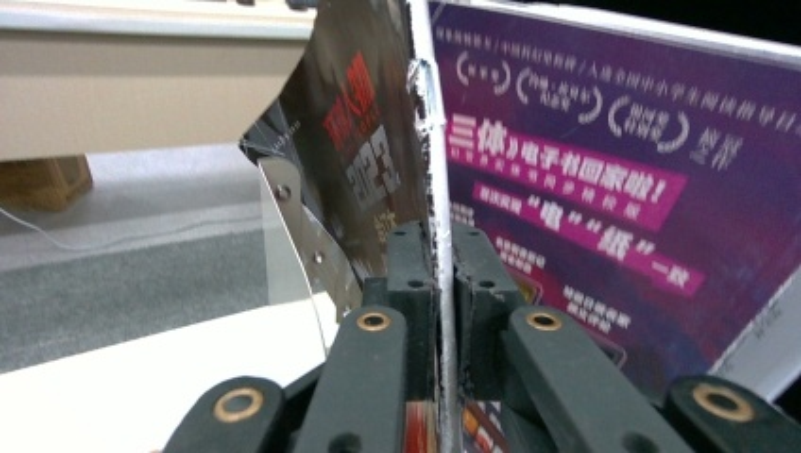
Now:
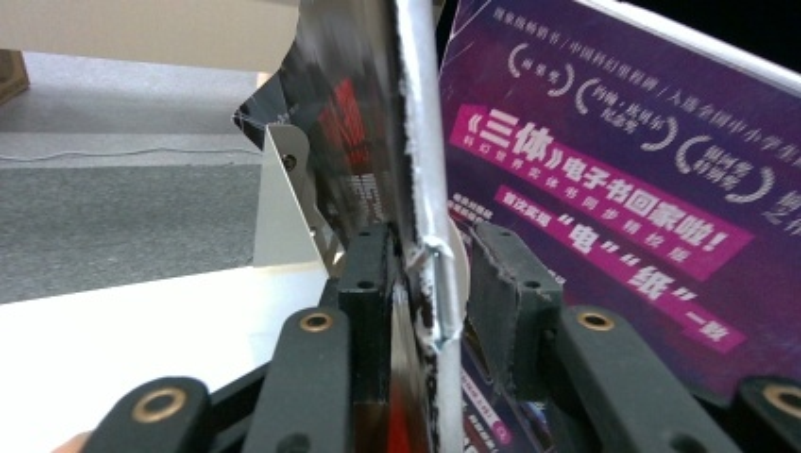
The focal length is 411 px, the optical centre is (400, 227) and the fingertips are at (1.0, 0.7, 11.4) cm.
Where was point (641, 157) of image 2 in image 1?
[580, 130]
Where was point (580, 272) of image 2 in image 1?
[556, 248]
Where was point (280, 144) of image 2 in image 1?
[272, 177]
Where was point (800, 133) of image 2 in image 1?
[696, 75]
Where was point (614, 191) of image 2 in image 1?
[567, 166]
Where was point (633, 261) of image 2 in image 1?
[597, 227]
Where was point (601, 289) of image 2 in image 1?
[576, 260]
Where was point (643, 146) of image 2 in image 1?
[579, 118]
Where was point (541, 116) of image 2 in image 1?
[493, 112]
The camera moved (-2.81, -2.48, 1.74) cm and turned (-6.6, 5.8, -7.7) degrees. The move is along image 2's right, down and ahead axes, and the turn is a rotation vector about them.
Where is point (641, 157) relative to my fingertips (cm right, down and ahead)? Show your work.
Match in image 1: (580, 130)
Lens distortion: small
With the camera's turn undone = (580, 130) rotated by (6.6, -5.8, 7.7) degrees = (551, 106)
Disparity in x = 551 - 641 = -90 px
Pixels from centre = 551 - 400 = 151 px
Depth = (focal length · move right - pixels from centre · move ahead) / disparity = (411 · (-2.81) - 151 · 1.74) / (-90) = (-1154.91 - 262.74) / (-90) = -1417.65 / (-90) = 15.8 cm
Right of the camera = (x - centre x) · depth / focal length = (641 - 400) · 15.8 / 411 = 9.3 cm
Down from the camera = (y - centre y) · depth / focal length = (157 - 227) · 15.8 / 411 = -2.7 cm
Offset = (right, down, depth) - fingertips = (9.3, -2.7, 15.8) - (1.0, 0.7, 11.4) = (8.3, -3.4, 4.4) cm
Between the fingers? no
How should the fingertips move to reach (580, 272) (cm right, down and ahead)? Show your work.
Match in image 1: (556, 248)
Lens distortion: small
With the camera's turn undone = (556, 248) rotated by (6.6, -5.8, 7.7) degrees = (509, 218)
Disparity in x = 509 - 580 = -71 px
Pixels from centre = 509 - 400 = 109 px
Depth = (focal length · move right - pixels from centre · move ahead) / disparity = (411 · (-2.81) - 109 · 1.74) / (-71) = (-1154.91 - 189.66) / (-71) = -1344.57 / (-71) = 18.9 cm
Right of the camera = (x - centre x) · depth / focal length = (580 - 400) · 18.9 / 411 = 8.3 cm
Down from the camera = (y - centre y) · depth / focal length = (272 - 227) · 18.9 / 411 = 2.1 cm
Offset = (right, down, depth) - fingertips = (8.3, 2.1, 18.9) - (1.0, 0.7, 11.4) = (7.3, 1.4, 7.5) cm
Between the fingers? no
